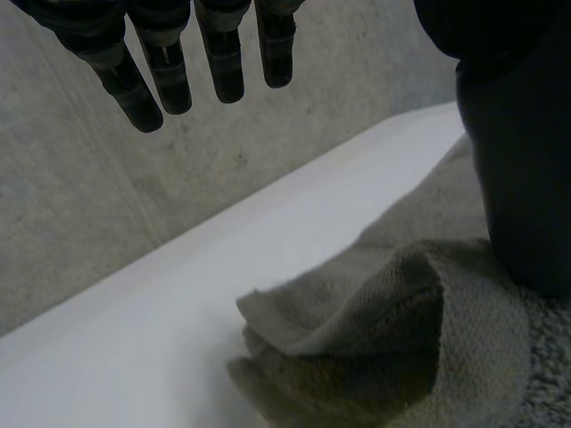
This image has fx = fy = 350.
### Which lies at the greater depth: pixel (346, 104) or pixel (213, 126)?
pixel (346, 104)

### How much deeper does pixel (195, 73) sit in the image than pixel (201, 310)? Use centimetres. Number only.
30.1

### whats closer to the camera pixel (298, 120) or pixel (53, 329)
pixel (53, 329)

